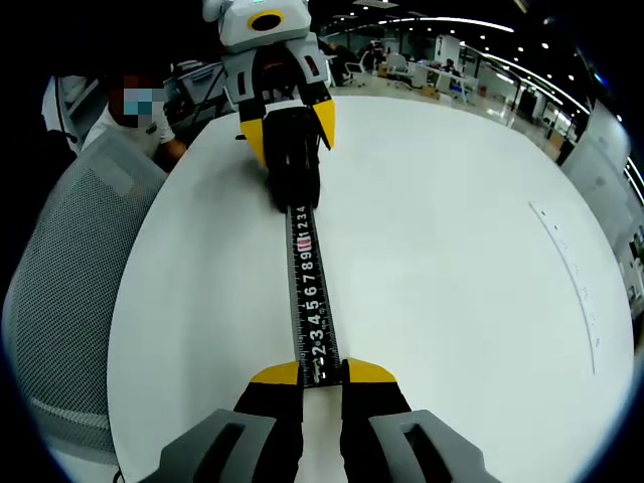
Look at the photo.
How wide is the black numbered blade, for grasping purposes? -> 2.5 cm.
What is the distance between the camera and the black numbered blade? -> 11.5 cm.
